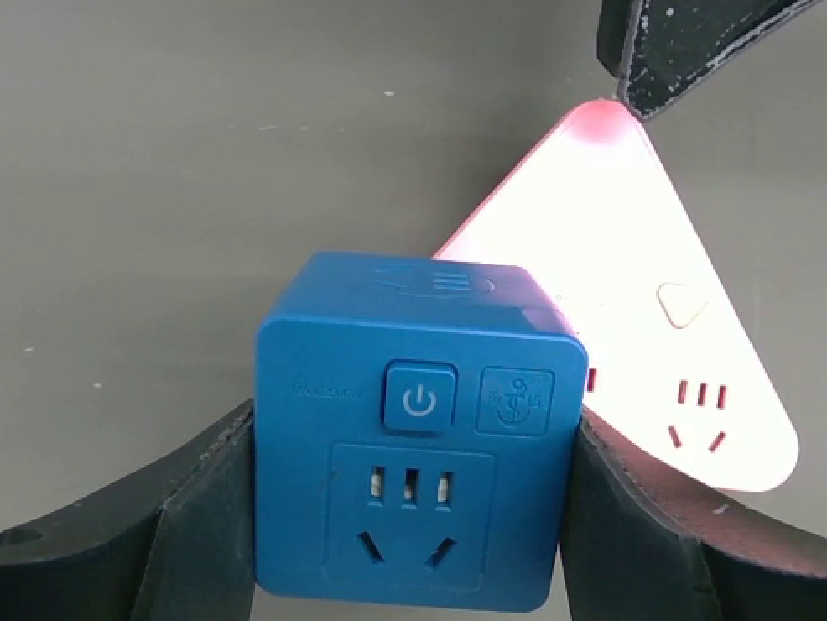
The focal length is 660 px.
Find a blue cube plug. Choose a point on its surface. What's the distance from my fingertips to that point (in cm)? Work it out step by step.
Where the fingertips would meet: pixel (410, 416), depth ≈ 14.9 cm
Blue cube plug: pixel (421, 381), depth ≈ 11.4 cm
Ahead = object depth − fingertip depth = 11.4 − 14.9 = -3.5 cm
Right of the fingertips ≈ 0.2 cm
Down from the fingertips ≈ -1.0 cm
Total distance = √(ahead² + right² + down²) = √((-3.5)² + 0.2² + (-1.0)²) = 3.6 cm
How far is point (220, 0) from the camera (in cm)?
25.8
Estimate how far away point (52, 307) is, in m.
0.233
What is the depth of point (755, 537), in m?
0.073
